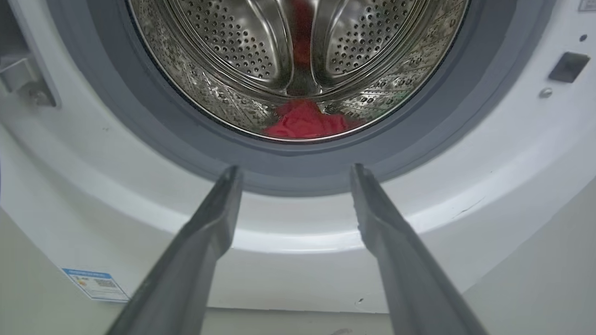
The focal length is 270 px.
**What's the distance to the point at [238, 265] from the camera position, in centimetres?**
Measured from the camera, the point at [238, 265] is 35.6 cm away.

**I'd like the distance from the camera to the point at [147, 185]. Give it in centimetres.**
The z-distance from the camera to the point at [147, 185] is 28.4 cm.

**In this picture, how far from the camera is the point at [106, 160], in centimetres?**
The point at [106, 160] sits 26.2 cm from the camera.

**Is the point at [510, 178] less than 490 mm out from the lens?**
yes

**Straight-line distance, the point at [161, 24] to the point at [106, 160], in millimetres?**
As the crow flies, the point at [161, 24] to the point at [106, 160] is 342 mm.

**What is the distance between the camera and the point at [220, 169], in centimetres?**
Relative to the camera, the point at [220, 169] sits at a depth of 26.6 cm.

